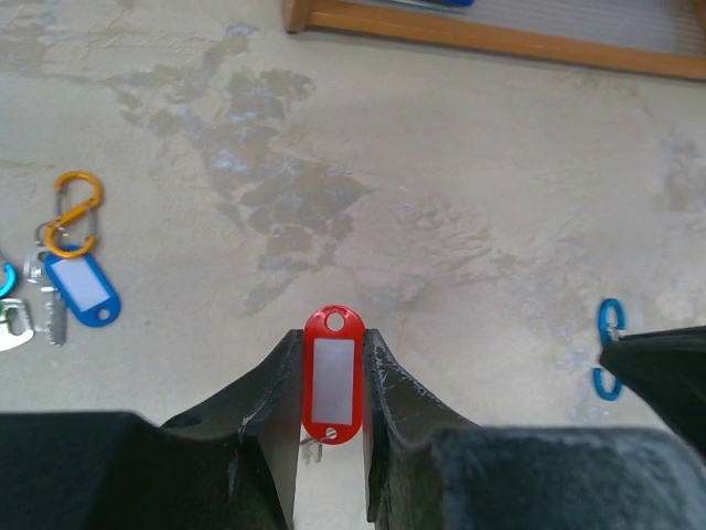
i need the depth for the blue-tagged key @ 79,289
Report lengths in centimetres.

About 22.5 cm.

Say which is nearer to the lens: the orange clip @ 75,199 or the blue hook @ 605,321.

The orange clip.

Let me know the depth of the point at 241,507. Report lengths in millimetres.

About 58 mm.

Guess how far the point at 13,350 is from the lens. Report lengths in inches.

About 8.4 in.

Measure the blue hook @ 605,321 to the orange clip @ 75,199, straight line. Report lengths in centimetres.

About 37.5 cm.

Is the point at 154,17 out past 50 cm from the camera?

No.

